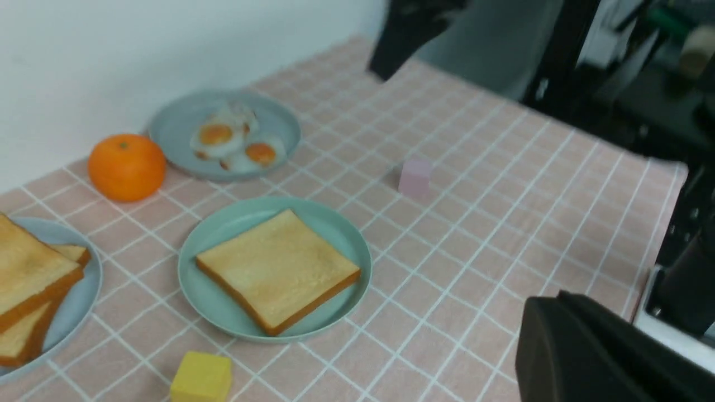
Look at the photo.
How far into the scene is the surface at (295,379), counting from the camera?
449 mm

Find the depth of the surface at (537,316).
106 mm

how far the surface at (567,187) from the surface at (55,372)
678 mm

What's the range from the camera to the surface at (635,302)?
588 mm

